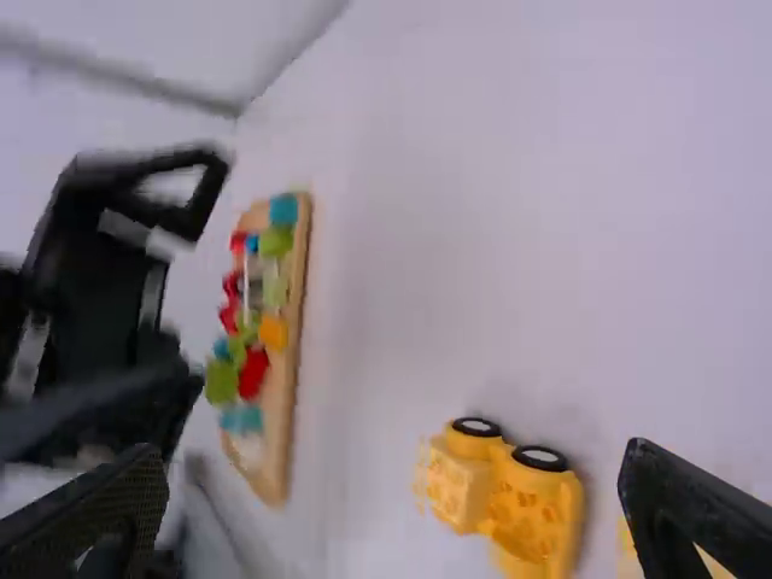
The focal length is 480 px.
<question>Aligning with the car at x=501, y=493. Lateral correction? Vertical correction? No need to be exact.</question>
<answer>58 mm right, 129 mm down</answer>
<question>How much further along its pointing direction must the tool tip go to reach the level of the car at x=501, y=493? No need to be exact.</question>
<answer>107 mm</answer>
